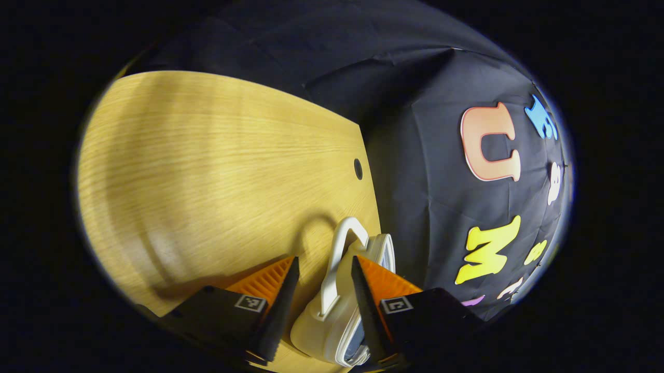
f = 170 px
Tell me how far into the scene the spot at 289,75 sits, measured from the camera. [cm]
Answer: around 35 centimetres
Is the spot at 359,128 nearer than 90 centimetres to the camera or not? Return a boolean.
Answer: true
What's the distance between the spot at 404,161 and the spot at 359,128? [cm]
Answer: around 17 centimetres
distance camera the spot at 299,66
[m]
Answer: around 0.32 metres
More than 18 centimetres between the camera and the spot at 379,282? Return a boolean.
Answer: false
